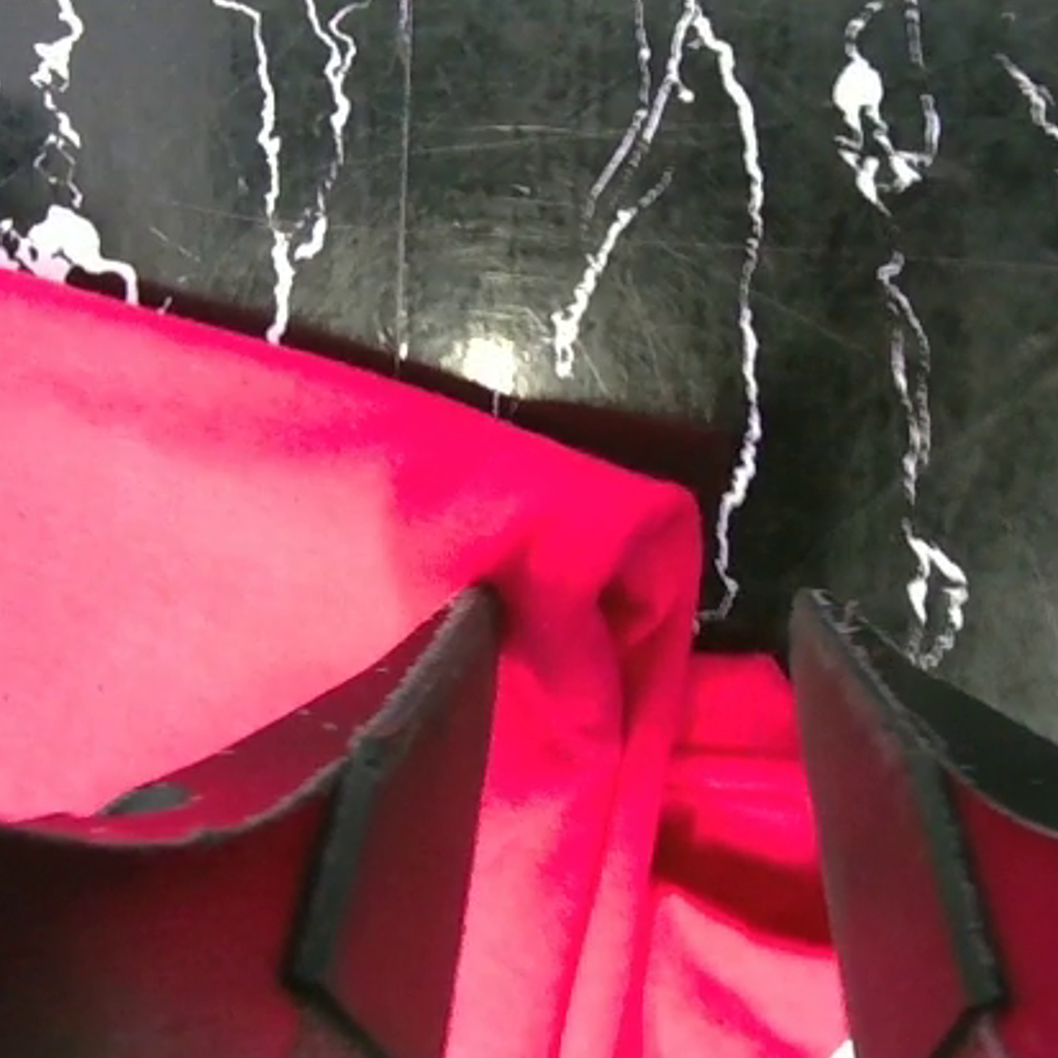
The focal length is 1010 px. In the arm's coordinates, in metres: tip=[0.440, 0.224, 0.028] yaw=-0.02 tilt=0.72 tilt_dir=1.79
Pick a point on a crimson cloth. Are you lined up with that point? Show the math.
Crimson cloth: at (121, 531)
Spot straight below the gripper: (641, 615)
Offset right in the image ≈ -0.084 m
Offset up in the image ≈ 0.009 m
Image right, in the arm's axes = (cos(yaw), sin(yaw)) = (cos(-0.02), sin(-0.02)) = (1.000, -0.020)
Image up, in the arm's axes = (-sin(yaw), cos(yaw)) = (0.020, 1.000)
Move = offset right × image right + offset up × image up = -0.084 × (1.000, -0.020) + 0.009 × (0.020, 1.000) = (-0.084, 0.011) m
Goal = tip + move = (0.440, 0.224) + (-0.084, 0.011) = (0.356, 0.235) m
Distance to move = √((-0.084)² + 0.011²) = 0.085 m
Lined up (within 0.02 m)? 0.085 ≥ 0.02, so no
